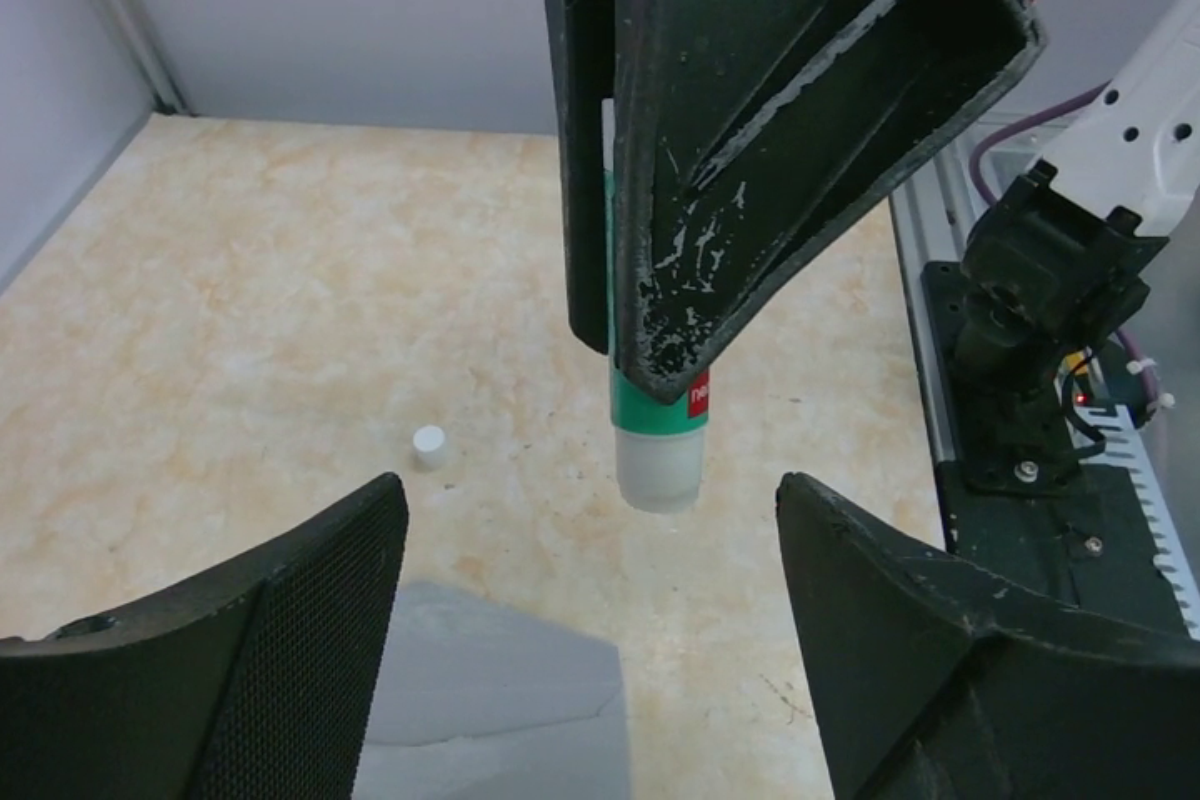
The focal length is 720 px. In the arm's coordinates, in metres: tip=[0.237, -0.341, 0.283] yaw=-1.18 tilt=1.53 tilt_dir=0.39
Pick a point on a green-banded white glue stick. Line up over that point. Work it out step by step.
Green-banded white glue stick: pixel (655, 429)
Going straight down, the gripper lands at: (627, 767)
Gap right in the image ≈ 0.013 m
Gap up in the image ≈ 0.001 m
Image right, in the arm's axes = (cos(yaw), sin(yaw)) = (cos(-1.18), sin(-1.18)) = (0.381, -0.925)
Image up, in the arm's axes = (-sin(yaw), cos(yaw)) = (0.925, 0.381)
Move = gap right × image right + gap up × image up = 0.013 × (0.381, -0.925) + 0.001 × (0.925, 0.381) = (0.006, -0.012) m
Goal = tip + move = (0.237, -0.341) + (0.006, -0.012) = (0.243, -0.353) m
Distance to move = √(0.006² + (-0.012)²) = 0.013 m
Lined up before the move (within 0.02 m)? 0.013 < 0.02, so yes
